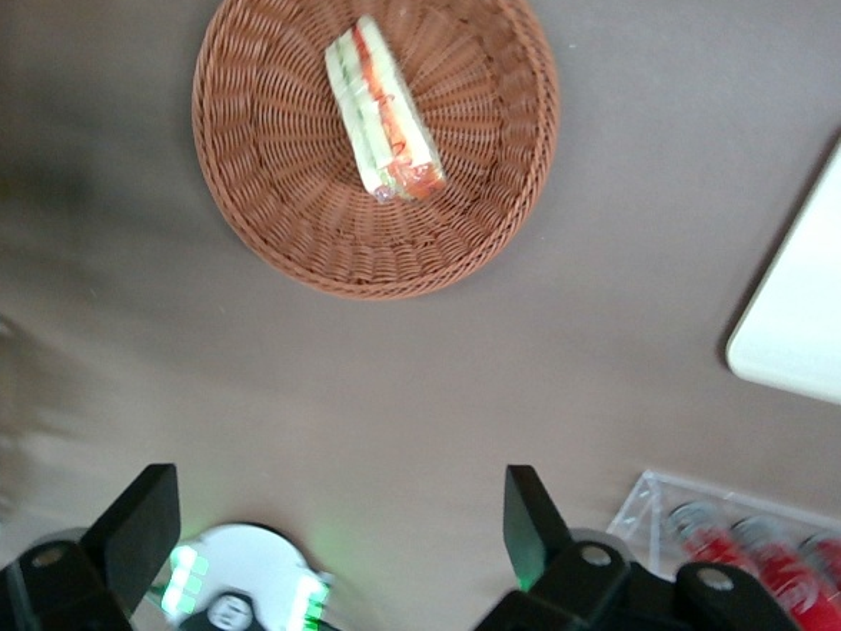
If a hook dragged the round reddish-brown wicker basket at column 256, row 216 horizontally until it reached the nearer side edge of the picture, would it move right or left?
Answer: Left
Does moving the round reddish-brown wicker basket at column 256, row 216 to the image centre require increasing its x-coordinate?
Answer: Yes
